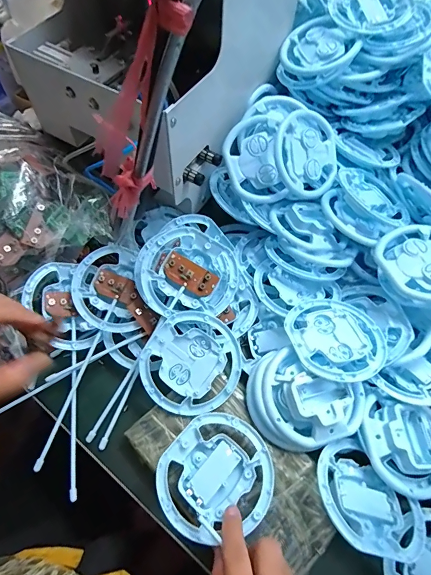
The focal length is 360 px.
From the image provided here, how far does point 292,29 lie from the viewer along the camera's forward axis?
505mm

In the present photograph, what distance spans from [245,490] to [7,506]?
11.40 inches

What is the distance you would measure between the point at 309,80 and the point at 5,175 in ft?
1.319

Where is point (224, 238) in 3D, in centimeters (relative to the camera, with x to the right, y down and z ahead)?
(1.2, -6.2, 46.4)

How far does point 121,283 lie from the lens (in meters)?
0.428

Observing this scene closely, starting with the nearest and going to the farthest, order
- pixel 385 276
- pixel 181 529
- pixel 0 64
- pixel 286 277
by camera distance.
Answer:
pixel 181 529 < pixel 385 276 < pixel 286 277 < pixel 0 64

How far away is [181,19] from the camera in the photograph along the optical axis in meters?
0.191

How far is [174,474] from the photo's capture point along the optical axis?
0.353 meters

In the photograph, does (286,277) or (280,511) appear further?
(286,277)

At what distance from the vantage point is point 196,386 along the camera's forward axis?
0.379 meters

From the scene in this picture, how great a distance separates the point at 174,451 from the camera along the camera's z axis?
1.132 ft

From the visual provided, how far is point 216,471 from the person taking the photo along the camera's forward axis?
1.121 ft

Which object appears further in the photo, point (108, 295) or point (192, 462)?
point (108, 295)

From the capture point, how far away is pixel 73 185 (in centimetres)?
44.1

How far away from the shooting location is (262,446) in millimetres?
350

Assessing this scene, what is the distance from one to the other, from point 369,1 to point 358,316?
415mm

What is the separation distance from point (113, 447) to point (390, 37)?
59.1 cm

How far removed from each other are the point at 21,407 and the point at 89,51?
0.641 metres

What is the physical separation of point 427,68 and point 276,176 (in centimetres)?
23.9

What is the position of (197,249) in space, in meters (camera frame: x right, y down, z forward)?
(-0.021, -0.043, 0.415)

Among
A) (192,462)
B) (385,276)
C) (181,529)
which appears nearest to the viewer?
(181,529)

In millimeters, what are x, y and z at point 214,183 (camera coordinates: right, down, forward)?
(-2, -141, 495)
